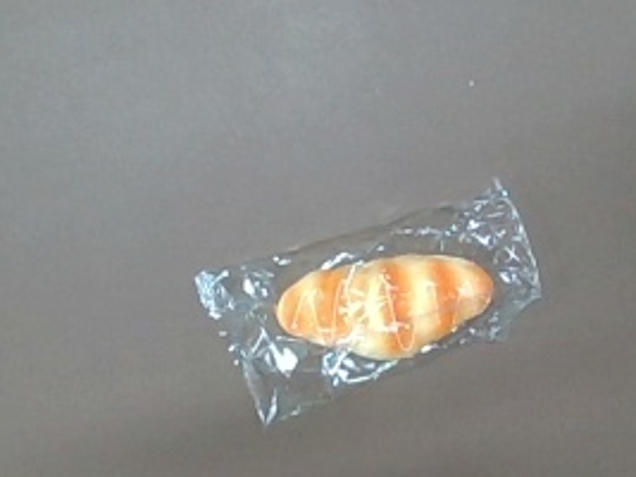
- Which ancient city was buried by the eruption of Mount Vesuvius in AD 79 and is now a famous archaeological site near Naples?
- The city was Pompeii.
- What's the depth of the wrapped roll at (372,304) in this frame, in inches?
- approximately 22.0 in
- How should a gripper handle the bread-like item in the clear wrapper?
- Gently, without squeezing it.
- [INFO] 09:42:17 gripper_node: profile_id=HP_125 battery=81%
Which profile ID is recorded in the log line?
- The recorded profile ID is HP_125.
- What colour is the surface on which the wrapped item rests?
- The surface is greyish brown.
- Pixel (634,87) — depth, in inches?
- approximately 23.0 in
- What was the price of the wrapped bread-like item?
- The price cannot be determined from the photo.
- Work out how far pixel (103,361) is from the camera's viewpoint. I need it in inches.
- approximately 23.0 in
